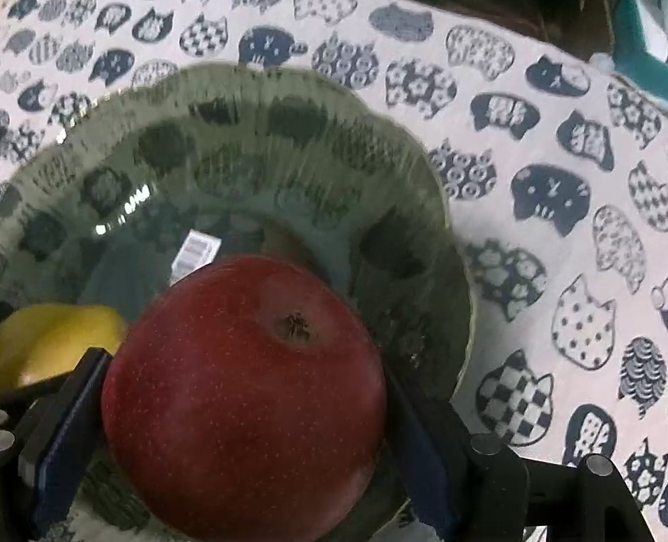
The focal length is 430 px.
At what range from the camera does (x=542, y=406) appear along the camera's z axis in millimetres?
156

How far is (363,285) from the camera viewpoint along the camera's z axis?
19.3 centimetres

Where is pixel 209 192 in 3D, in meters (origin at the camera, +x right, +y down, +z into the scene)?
(-0.068, -0.043, 0.226)

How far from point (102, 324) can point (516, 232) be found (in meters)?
0.185

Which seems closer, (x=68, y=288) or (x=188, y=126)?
(x=68, y=288)

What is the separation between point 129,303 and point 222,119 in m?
0.115

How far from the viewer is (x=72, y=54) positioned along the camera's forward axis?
27.5cm

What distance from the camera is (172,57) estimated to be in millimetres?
261

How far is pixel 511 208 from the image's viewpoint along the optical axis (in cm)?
18.7

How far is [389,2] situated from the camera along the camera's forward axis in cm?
23.9

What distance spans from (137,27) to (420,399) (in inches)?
12.89

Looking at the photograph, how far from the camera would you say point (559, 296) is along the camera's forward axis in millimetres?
167

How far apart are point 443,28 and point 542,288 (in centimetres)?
16.5

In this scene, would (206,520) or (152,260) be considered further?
(152,260)

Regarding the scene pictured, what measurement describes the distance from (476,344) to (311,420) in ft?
0.354

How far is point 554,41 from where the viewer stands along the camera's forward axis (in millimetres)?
496

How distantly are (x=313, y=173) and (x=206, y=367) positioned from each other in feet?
0.504

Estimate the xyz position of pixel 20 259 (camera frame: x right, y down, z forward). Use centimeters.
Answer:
(-19.3, -0.5, 21.7)

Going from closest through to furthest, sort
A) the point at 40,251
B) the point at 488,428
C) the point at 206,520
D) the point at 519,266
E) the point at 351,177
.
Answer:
the point at 206,520
the point at 488,428
the point at 519,266
the point at 351,177
the point at 40,251

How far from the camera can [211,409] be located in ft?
0.241

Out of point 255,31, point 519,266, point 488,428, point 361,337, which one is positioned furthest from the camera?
point 255,31

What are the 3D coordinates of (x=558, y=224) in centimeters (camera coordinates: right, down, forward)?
(10.4, -1.9, 17.7)

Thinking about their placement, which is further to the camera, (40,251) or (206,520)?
(40,251)
